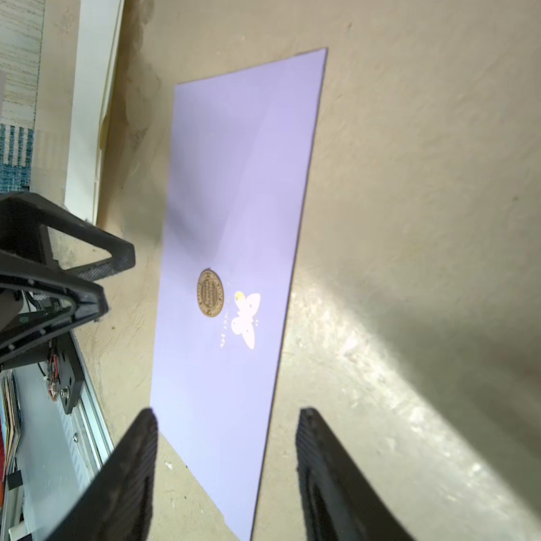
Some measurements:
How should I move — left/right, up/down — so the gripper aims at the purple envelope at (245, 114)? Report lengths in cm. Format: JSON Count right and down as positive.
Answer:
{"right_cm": 0.9, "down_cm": -7.2}
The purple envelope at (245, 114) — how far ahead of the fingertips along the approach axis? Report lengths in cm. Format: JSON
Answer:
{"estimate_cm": 10.8}
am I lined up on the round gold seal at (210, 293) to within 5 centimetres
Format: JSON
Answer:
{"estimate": true}
